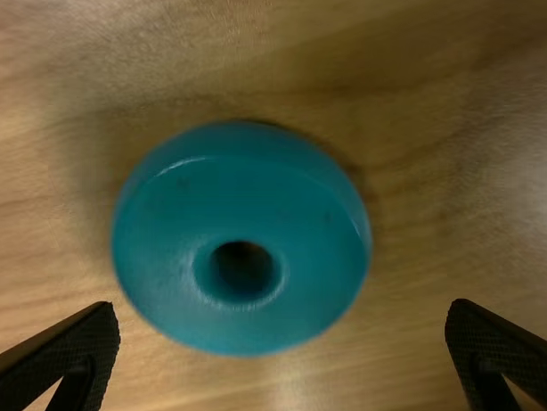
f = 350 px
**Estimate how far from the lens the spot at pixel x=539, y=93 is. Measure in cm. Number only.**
8.0

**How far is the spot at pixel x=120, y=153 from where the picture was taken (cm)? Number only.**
8.4

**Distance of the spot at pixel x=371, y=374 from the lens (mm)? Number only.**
126

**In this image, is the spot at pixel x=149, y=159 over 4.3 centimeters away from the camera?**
Yep.

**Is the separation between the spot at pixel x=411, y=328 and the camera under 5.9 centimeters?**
Nope.

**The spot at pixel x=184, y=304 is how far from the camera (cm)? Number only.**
8.2

